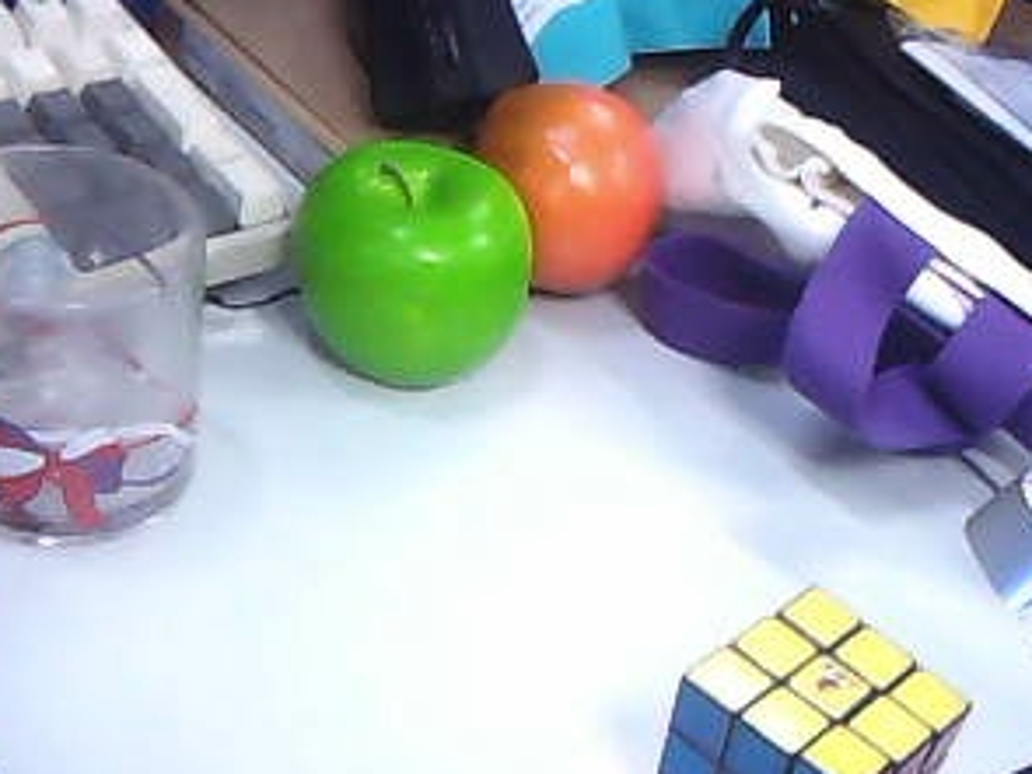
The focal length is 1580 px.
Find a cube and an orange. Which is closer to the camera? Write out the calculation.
Cube: pixel (806, 754), depth ≈ 39.8 cm
Orange: pixel (578, 183), depth ≈ 56.8 cm
Compare the depths: 39.8 < 56.8
Answer: cube
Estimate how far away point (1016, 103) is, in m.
0.671
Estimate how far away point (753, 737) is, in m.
0.403
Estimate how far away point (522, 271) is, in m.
0.541
